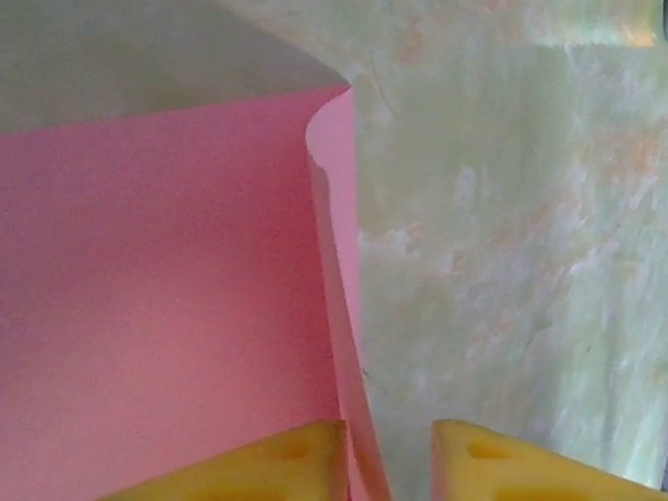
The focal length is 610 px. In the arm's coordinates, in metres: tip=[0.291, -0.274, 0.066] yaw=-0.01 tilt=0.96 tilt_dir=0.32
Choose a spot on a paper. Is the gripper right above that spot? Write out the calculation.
Paper: pixel (120, 286)
Going straight down, the gripper lands at: (196, 331)
Offset right in the picture: about -0.015 m
Offset up in the picture: about 0.014 m
Picture right, in the arm's axes = (cos(yaw), sin(yaw)) = (cos(-0.01), sin(-0.01)) = (1.000, -0.010)
Picture up, in the arm's axes = (-sin(yaw), cos(yaw)) = (0.010, 1.000)
Move = offset right * picture right + offset up * picture up = -0.015 * (1.000, -0.010) + 0.014 * (0.010, 1.000) = (-0.015, 0.014) m
Goal = tip + move = (0.291, -0.274) + (-0.015, 0.014) = (0.276, -0.260) m
Length of the move = sqrt((-0.015)^2 + 0.014^2) = 0.021 m
Lined up (within 0.02 m)? 0.021 >= 0.02, so no
